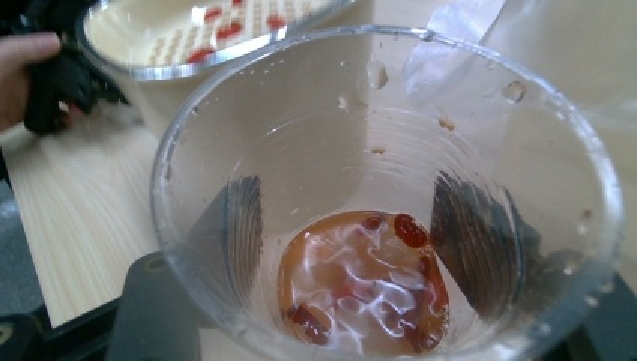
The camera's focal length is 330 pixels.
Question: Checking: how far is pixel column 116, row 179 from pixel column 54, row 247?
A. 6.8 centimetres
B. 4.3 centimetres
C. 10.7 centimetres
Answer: A.

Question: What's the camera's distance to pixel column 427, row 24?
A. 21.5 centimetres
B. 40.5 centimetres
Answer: B.

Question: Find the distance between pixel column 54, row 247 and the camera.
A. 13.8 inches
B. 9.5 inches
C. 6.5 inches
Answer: B.

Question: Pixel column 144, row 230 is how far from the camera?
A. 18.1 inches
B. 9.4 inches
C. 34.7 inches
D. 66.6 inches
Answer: B.

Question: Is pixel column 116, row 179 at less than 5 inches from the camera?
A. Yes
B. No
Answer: B.

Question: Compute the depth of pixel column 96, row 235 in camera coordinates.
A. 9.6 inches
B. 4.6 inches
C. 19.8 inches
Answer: A.

